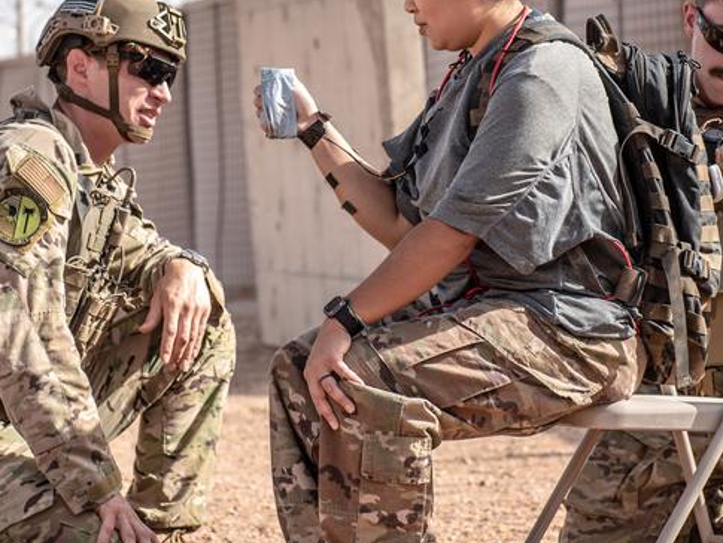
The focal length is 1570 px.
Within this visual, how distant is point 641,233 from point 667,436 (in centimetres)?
85

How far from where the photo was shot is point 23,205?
337 centimetres

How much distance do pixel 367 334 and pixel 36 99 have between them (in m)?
1.31

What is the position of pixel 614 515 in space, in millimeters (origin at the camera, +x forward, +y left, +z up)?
(3809, -610, -586)

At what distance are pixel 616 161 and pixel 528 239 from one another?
30 cm

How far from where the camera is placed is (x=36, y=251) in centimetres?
340

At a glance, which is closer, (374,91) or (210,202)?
(374,91)

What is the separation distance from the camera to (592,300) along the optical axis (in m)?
2.98

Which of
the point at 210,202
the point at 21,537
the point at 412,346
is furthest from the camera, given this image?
the point at 210,202

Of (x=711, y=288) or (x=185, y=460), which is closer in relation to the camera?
(x=711, y=288)

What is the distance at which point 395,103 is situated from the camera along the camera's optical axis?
8.25 m

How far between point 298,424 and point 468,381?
364 mm

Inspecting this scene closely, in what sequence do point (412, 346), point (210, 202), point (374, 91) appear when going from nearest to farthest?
point (412, 346) → point (374, 91) → point (210, 202)

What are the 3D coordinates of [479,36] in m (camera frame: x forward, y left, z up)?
(3.09, -0.23, 0.46)

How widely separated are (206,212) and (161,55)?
8.64 m

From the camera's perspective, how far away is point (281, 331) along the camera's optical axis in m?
9.66

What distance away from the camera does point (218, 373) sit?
3.96 meters

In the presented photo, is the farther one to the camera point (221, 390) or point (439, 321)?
point (221, 390)

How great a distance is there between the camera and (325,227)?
8.95 metres

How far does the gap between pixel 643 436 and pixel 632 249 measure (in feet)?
2.89

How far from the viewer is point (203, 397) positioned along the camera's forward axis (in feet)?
12.9

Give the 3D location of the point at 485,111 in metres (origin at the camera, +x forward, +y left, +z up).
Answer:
(2.98, -0.24, 0.30)

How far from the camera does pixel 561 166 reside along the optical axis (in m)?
2.88
